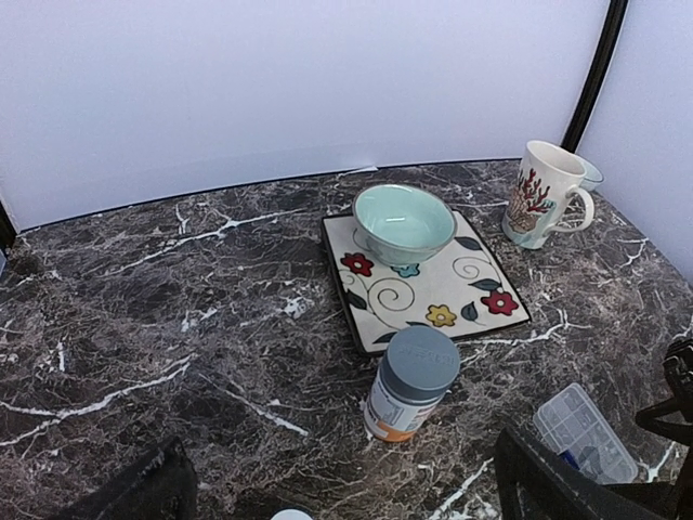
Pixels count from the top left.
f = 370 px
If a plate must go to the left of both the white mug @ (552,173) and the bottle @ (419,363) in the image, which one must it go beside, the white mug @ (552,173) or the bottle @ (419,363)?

The bottle.

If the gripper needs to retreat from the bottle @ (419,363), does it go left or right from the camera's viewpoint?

Left.

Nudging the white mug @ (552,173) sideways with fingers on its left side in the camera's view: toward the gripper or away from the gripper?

Away from the gripper.

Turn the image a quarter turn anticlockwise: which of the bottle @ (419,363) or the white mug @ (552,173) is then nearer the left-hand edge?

The white mug.

